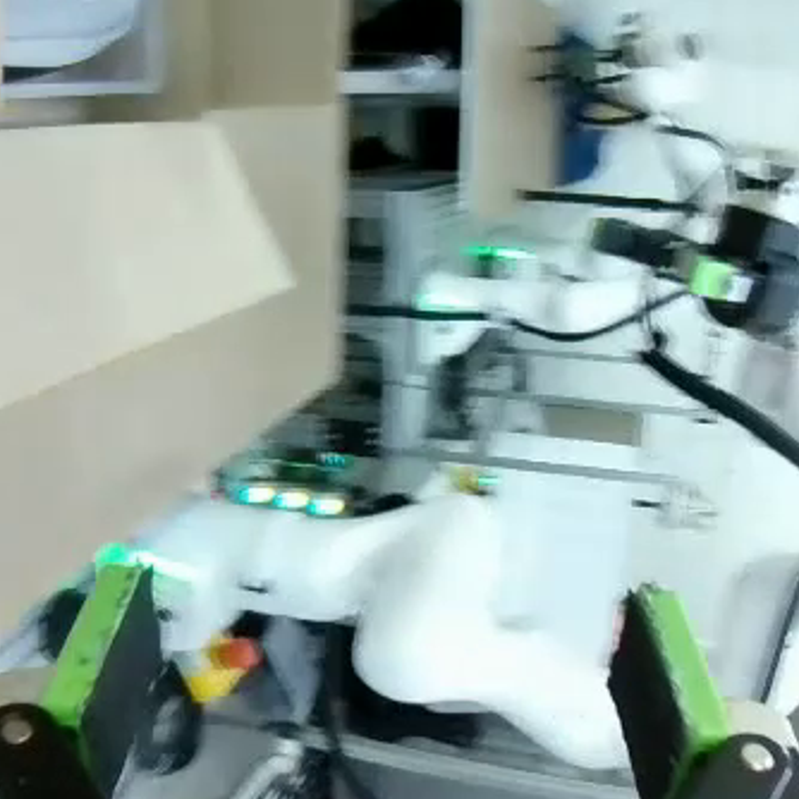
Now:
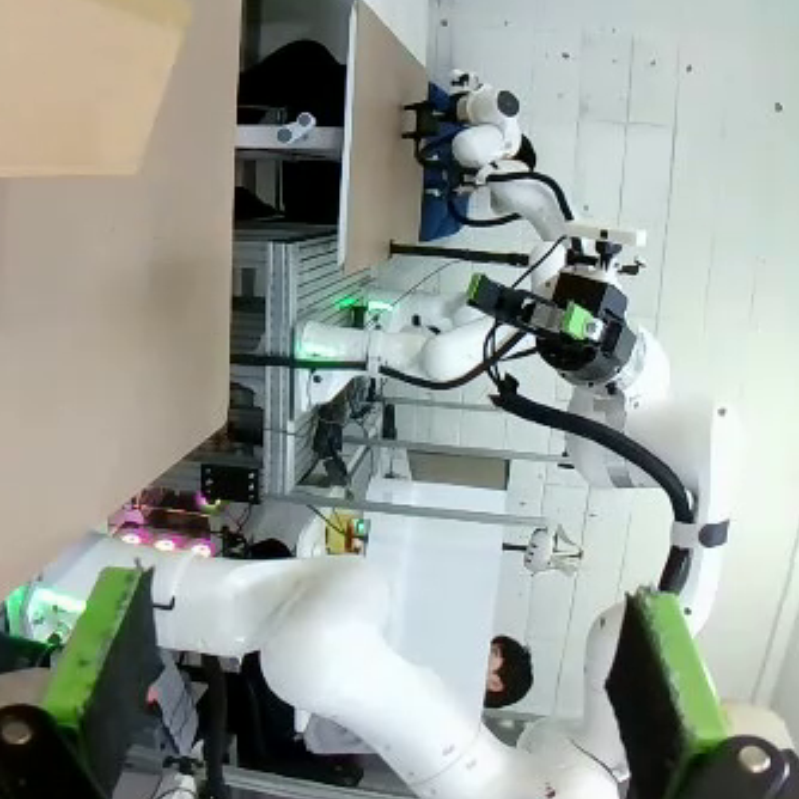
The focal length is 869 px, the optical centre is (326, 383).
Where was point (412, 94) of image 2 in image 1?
[538, 36]
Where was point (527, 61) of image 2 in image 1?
[657, 2]
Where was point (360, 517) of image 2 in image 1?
[480, 472]
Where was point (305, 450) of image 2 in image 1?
[429, 403]
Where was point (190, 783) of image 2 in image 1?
[290, 748]
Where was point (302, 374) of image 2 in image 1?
[423, 326]
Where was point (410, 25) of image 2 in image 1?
out of view
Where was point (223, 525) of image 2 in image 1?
[346, 479]
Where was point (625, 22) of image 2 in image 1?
out of view
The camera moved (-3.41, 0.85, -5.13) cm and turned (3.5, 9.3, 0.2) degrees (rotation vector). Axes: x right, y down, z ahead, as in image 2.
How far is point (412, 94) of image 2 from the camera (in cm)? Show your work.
Same point in image 1: (538, 36)
Lens distortion: too large to triangulate
Estimated depth ≈ 239.7 cm
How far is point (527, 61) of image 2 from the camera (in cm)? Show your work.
Same point in image 1: (657, 2)
Lens distortion: too large to triangulate
Estimated depth ≈ 299.1 cm
